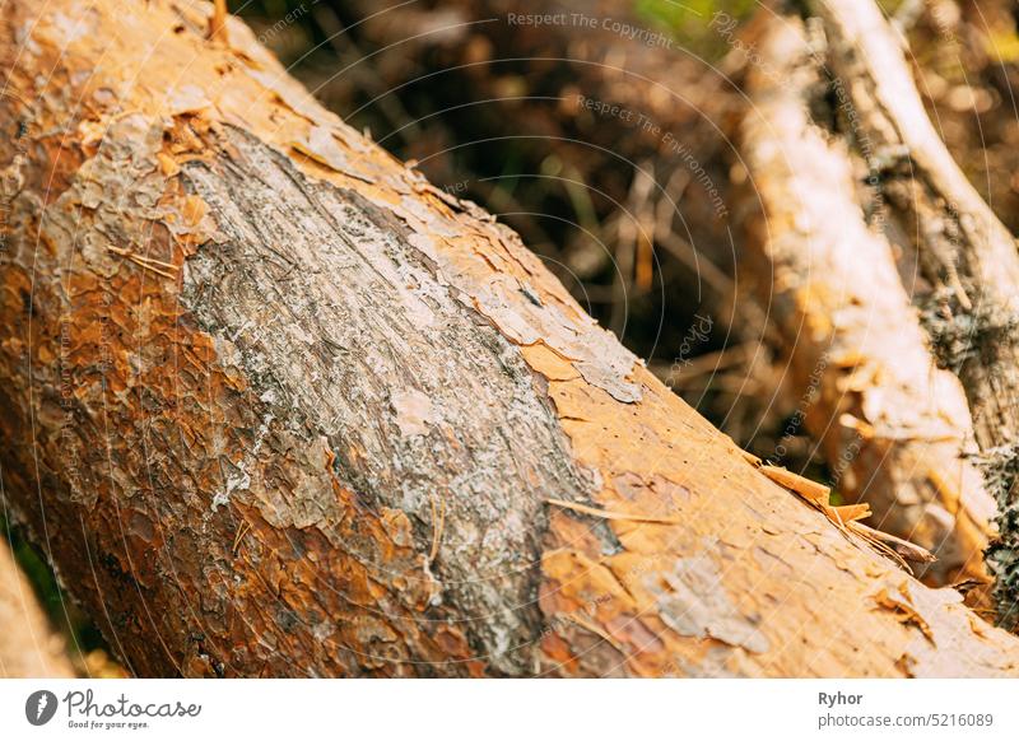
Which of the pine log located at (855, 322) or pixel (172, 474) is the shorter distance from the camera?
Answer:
pixel (172, 474)
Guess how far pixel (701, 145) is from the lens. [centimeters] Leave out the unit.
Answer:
98.0
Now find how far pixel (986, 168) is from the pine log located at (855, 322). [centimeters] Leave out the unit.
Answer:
25.1
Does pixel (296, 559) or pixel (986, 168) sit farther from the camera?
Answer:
pixel (986, 168)
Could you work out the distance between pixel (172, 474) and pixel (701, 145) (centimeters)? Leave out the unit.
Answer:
54.0
